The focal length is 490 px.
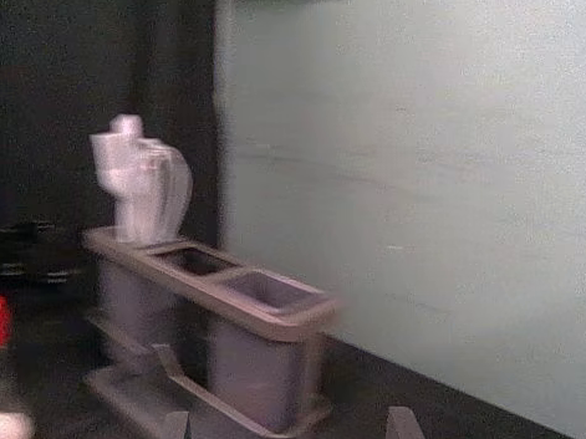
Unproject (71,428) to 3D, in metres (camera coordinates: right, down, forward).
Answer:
(-0.192, 0.182, 0.401)

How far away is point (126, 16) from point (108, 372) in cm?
73.8

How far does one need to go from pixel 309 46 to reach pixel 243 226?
40.6 centimetres

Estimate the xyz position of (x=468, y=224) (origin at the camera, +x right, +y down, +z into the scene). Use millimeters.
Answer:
(279, 9, 804)

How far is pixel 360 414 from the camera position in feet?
1.54

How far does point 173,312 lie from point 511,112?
1.894 feet

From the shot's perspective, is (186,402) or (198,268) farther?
(186,402)

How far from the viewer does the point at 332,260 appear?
97.1 centimetres

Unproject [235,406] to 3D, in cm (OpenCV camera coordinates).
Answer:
(-4.0, 13.0, 33.3)

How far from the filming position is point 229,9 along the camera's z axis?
102.7cm

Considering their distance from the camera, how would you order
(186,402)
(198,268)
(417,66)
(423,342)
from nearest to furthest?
(198,268) → (186,402) → (417,66) → (423,342)

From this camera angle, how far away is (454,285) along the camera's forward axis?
83.3 centimetres

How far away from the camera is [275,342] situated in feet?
0.98

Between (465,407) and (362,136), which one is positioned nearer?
(465,407)

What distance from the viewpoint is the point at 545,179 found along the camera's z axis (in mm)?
731

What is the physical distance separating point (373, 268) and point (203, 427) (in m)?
0.56

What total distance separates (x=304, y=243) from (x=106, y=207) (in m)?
0.42

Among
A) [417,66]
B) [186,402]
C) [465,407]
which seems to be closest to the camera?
[186,402]

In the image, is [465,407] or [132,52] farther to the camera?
[132,52]

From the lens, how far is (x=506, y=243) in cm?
77.4

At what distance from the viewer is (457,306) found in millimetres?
835

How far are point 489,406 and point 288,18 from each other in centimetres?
75.2

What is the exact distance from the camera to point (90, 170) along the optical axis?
0.97 metres
